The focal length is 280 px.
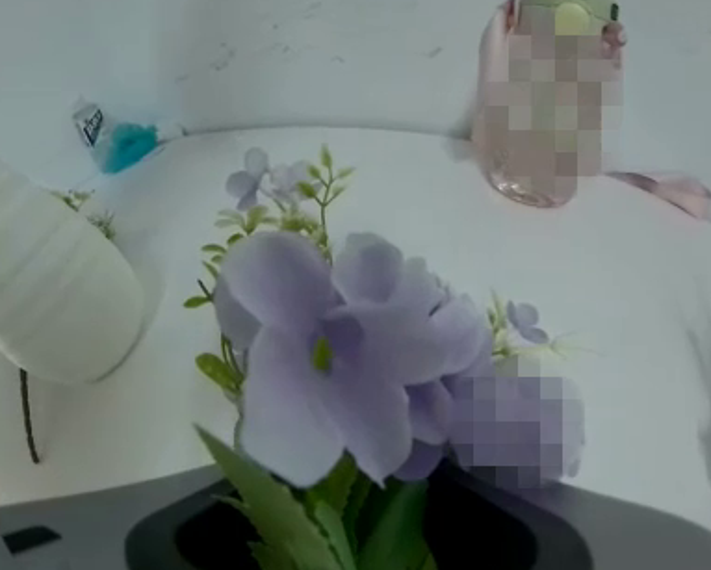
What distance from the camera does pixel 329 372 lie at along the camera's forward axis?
6.5 centimetres

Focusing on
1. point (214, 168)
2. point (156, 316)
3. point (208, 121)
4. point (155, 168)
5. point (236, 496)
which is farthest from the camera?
point (208, 121)

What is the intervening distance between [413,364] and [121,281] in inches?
7.76

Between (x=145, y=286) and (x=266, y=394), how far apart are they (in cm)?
21.8

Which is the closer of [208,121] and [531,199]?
[531,199]

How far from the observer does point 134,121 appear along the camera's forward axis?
23.30 inches

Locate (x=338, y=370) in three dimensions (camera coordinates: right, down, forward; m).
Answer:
(-0.004, 0.021, 0.066)

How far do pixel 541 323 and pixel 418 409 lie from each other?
12.0cm

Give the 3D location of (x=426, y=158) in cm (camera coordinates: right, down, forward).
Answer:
(7.7, -14.2, 30.1)

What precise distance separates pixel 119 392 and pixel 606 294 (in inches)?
12.98

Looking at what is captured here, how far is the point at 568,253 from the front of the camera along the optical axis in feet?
0.599

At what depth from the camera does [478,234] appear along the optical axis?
204mm

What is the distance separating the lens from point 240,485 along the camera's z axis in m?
0.055

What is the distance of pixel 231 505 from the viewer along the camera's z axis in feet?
0.179

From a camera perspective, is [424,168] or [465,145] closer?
[424,168]

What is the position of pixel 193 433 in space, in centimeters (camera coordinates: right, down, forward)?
(-8.5, 7.5, 12.2)

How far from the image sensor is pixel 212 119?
19.85 inches

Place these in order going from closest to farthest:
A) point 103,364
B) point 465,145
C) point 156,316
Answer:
point 103,364 → point 156,316 → point 465,145

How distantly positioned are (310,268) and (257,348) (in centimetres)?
2.4

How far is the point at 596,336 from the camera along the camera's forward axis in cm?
13.5

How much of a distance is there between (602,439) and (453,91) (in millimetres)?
380

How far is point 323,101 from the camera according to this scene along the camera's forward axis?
395 millimetres

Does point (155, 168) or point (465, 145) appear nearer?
point (465, 145)
